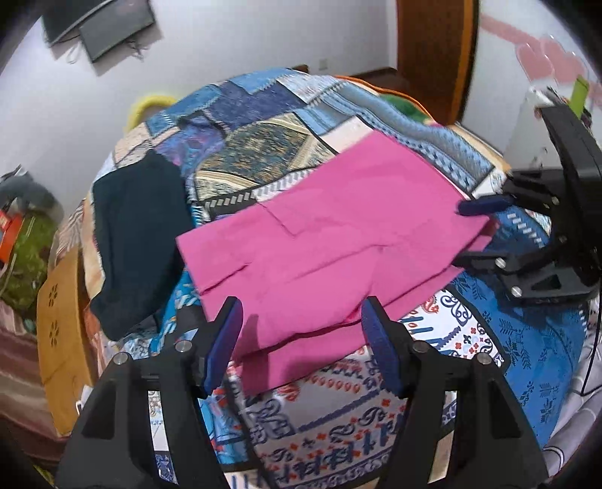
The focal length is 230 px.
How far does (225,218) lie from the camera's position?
0.795 ft

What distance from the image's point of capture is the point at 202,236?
22.6 cm

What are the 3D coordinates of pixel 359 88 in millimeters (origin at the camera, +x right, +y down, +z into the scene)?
(135, -362, 441)

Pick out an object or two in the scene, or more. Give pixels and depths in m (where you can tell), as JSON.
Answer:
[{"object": "bed", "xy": [527, 338]}, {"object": "brown wooden door", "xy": [436, 56]}, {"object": "pink pants", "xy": [331, 240], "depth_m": 0.191}, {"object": "black screen", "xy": [101, 26]}, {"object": "tan wooden stand", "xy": [60, 323]}]

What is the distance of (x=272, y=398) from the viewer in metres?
0.12

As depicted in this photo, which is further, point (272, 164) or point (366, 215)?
point (272, 164)

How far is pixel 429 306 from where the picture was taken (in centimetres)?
13.5

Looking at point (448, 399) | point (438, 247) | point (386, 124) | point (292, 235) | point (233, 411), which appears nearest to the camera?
point (448, 399)

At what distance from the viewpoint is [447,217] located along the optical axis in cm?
19.8

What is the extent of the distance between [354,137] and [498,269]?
33.4cm

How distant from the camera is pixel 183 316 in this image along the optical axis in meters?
0.18

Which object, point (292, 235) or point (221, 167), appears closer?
point (292, 235)

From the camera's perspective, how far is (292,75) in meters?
0.52

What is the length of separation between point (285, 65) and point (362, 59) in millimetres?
806

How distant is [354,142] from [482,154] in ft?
0.74

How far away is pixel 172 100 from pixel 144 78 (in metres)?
0.25

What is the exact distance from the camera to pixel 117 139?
3.065 ft

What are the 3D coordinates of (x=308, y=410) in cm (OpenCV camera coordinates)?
(0.4, 9.4, 10.5)
